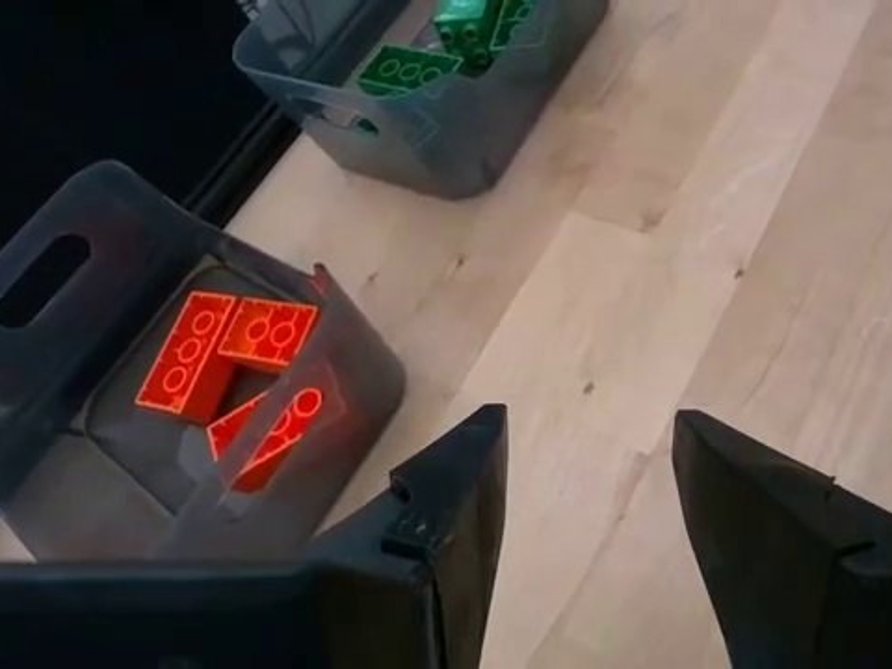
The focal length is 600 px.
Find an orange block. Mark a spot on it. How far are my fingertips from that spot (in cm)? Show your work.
Where the fingertips would meet: pixel (590, 446), depth ≈ 11.0 cm
Orange block: pixel (188, 380), depth ≈ 29.1 cm
Forward = object depth − fingertip depth = 29.1 − 11.0 = 18.1 cm
Right of the fingertips ≈ -17.8 cm
Down from the fingertips ≈ 0.0 cm
Distance = √(forward² + right² + down²) = √(18.1² + (-17.8)² + 0.0²) = 25.4 cm
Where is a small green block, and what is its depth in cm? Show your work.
Position in the image: (404, 67)
Edge pixels: (363, 70), (456, 70)
Size in the image = 456 − 363 = 93 px
Real size ≈ 5.7 cm
Distance from the camera = focal length × real size ÷ size in the image = 600 × 5.7 ÷ 93 = 36.8 cm
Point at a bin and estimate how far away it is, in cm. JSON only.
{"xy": [110, 484], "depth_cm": 30.5}
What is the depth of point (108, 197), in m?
0.30
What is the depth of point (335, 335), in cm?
22.5
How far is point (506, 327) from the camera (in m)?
0.29
